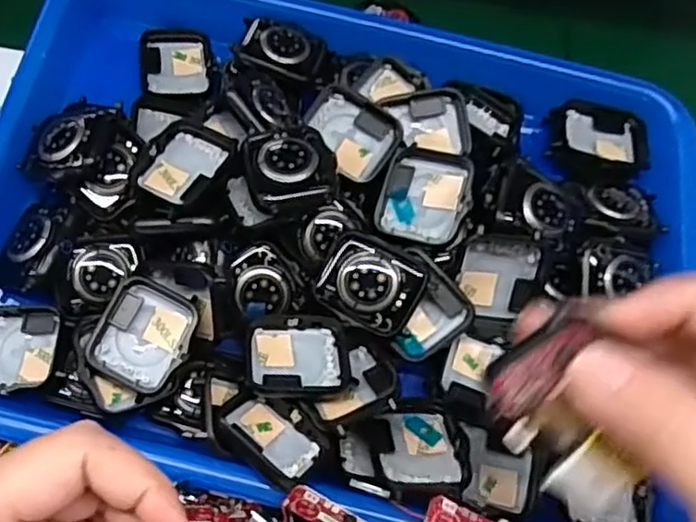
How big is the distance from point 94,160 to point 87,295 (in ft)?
0.19

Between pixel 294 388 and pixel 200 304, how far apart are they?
0.165ft

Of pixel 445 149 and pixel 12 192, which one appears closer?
pixel 12 192

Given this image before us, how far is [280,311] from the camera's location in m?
0.29

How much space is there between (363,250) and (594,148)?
0.496ft

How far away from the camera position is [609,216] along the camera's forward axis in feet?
1.14

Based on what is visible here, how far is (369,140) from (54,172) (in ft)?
0.47

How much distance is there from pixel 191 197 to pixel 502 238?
13.0 cm

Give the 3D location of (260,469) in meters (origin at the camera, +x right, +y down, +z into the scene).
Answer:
(-0.033, 0.077, 0.245)

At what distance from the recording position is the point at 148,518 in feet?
0.54

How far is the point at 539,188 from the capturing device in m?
0.32

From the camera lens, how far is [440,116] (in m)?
0.34

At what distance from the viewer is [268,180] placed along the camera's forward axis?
0.28m

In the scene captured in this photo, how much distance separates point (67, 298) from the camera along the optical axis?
270 mm

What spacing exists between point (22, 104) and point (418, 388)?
0.22m

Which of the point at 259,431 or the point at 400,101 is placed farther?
the point at 400,101

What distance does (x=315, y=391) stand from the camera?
27.1 centimetres

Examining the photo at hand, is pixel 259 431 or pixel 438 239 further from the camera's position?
pixel 438 239

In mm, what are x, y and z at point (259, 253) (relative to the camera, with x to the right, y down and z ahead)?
(-39, -3, 286)

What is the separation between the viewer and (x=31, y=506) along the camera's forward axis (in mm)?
149

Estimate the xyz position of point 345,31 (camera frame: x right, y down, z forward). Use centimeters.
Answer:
(-0.5, -12.6, 38.7)
